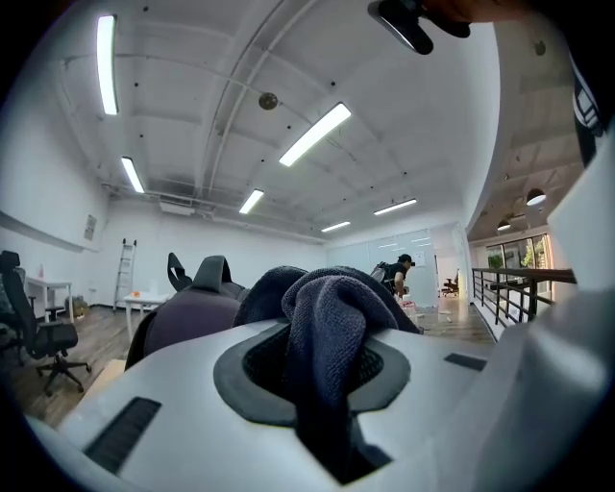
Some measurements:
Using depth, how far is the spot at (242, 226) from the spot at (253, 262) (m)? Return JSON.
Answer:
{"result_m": 1.21}
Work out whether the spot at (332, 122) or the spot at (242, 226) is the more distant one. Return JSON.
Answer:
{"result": "spot at (242, 226)"}
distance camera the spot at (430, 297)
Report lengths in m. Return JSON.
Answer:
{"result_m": 3.58}
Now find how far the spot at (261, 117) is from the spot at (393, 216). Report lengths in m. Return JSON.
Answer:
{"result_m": 4.79}
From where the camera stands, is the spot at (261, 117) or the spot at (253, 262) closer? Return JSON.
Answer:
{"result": "spot at (261, 117)"}
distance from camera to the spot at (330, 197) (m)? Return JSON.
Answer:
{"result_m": 4.70}
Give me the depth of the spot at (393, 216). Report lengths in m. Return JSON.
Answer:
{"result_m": 4.65}
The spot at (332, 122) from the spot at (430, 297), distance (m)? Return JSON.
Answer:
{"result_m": 5.10}
